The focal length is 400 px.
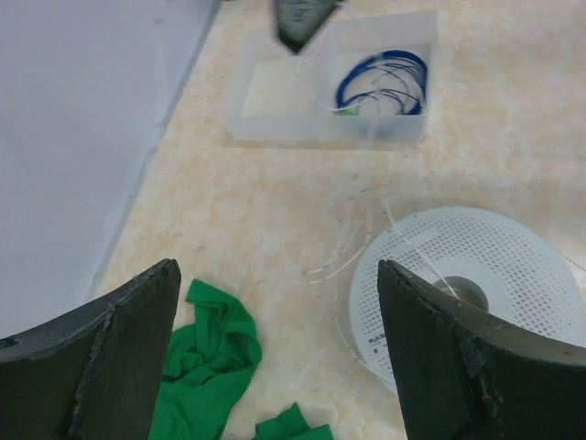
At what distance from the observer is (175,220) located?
0.596 metres

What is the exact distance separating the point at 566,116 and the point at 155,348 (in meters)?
0.538

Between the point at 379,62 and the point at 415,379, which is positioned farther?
the point at 379,62

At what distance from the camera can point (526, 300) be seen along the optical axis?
14.03 inches

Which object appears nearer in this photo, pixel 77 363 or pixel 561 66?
pixel 77 363

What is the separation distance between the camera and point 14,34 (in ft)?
1.536

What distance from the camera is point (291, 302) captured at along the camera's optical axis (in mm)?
491

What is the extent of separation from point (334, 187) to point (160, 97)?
38.3cm

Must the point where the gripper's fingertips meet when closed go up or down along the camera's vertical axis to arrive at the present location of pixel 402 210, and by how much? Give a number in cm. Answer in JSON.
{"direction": "up", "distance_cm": 3.1}

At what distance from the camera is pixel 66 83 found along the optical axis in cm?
53.9

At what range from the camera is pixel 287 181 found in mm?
562

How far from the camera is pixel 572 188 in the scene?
1.459 ft

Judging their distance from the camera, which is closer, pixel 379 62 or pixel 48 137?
pixel 48 137

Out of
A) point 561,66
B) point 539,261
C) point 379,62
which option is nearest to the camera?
point 539,261

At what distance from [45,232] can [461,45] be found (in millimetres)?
642

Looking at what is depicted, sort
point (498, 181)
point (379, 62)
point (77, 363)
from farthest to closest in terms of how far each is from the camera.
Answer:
point (379, 62) > point (498, 181) > point (77, 363)

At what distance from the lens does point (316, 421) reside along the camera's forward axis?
1.408 ft

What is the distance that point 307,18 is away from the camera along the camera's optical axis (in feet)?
0.489

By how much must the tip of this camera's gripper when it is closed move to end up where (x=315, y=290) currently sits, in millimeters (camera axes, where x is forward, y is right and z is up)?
(338, 33, -67)

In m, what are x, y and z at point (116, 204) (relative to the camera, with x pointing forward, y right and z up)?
(0.641, -0.292, 0.025)

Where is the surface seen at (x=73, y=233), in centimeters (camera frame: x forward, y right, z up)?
(58.2, -33.2, -2.0)

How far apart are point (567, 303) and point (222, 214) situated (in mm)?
417

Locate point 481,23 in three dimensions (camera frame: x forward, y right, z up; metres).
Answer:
(0.568, 0.267, 0.279)

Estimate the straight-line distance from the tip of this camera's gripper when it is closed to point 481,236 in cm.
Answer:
30.5

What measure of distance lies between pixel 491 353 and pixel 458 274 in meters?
0.336

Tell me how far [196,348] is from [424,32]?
20.72 inches

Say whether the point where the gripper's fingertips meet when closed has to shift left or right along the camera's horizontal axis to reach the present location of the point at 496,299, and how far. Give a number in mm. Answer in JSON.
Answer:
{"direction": "right", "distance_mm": 190}
